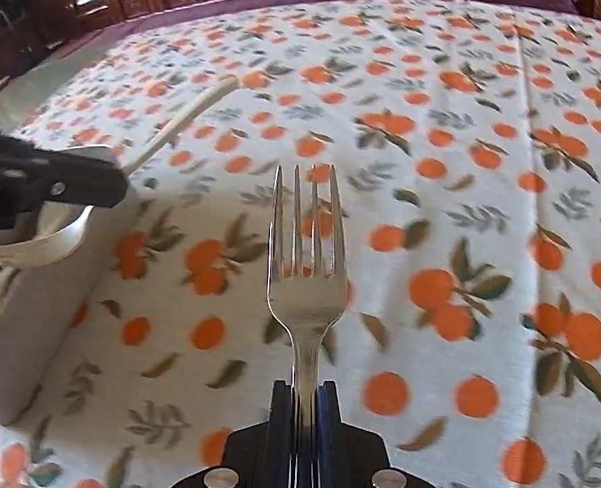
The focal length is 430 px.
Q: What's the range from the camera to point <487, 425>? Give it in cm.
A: 16.3 cm
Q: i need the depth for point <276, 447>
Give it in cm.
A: 8.7 cm
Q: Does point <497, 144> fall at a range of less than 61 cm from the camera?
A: Yes
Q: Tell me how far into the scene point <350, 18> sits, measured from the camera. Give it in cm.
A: 52.2 cm
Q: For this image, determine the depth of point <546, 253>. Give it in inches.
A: 8.5 in
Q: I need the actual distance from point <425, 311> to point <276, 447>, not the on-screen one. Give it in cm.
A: 14.1 cm
